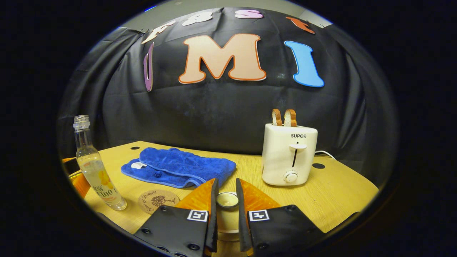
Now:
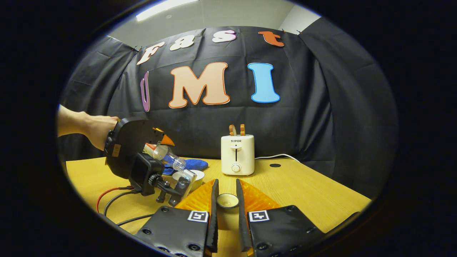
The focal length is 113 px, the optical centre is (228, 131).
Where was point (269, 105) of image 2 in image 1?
[313, 90]
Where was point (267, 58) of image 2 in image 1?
[303, 40]
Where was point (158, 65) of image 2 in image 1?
[167, 39]
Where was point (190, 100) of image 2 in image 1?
[209, 73]
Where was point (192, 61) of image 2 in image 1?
[213, 32]
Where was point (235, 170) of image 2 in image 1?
[289, 180]
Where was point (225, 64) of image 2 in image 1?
[256, 36]
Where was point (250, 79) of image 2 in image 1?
[289, 56]
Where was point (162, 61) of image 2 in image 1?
[173, 35]
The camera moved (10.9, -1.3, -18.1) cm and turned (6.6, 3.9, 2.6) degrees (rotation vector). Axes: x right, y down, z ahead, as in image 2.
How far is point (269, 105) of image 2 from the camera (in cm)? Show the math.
Same point in image 1: (313, 90)
Lens distortion: too large to triangulate
Depth by eye ≈ 59.0 cm
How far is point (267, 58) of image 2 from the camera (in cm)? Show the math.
Same point in image 1: (303, 40)
Lens distortion: too large to triangulate
Depth by eye ≈ 57.5 cm
